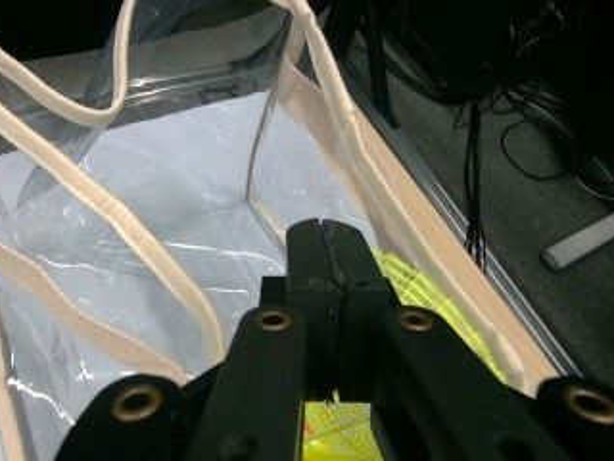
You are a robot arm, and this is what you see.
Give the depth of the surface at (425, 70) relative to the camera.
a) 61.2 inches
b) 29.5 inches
a) 61.2 inches

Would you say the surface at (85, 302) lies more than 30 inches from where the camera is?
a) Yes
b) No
b) No

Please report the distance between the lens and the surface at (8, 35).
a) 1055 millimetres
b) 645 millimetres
a) 1055 millimetres

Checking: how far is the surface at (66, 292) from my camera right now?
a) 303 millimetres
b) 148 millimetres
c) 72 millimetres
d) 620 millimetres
a) 303 millimetres

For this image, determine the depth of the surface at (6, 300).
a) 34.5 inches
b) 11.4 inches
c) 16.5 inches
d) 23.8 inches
b) 11.4 inches

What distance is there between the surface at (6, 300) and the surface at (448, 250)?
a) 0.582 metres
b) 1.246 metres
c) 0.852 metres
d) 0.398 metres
d) 0.398 metres

